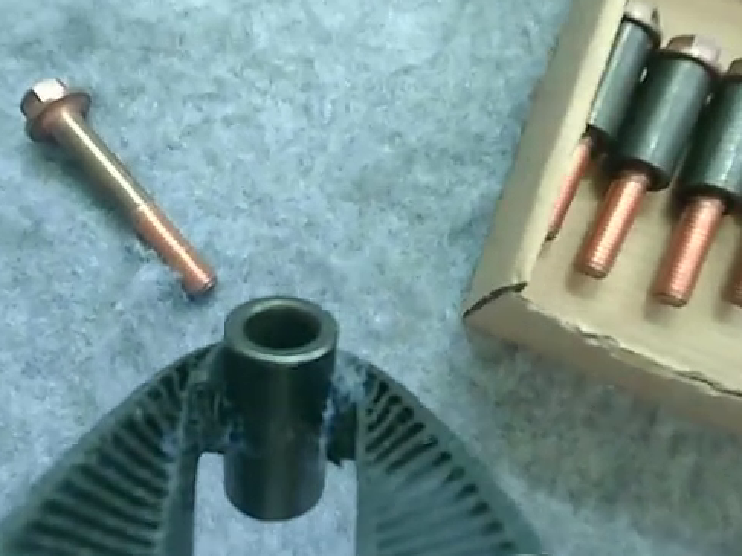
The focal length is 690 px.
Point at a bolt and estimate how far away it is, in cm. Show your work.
Position in the image: (55, 110)
Edges: (31, 87), (194, 250)
Span in the image = sqrt((194 - 31)^2 + (250 - 87)^2) = 231 px
Actual span ≈ 6.4 cm
Depth = focal length * actual span / span in the image = 690 * 6.4 / 231 = 19.1 cm
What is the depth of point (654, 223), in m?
0.20
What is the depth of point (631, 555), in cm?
17.9
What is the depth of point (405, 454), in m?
0.10
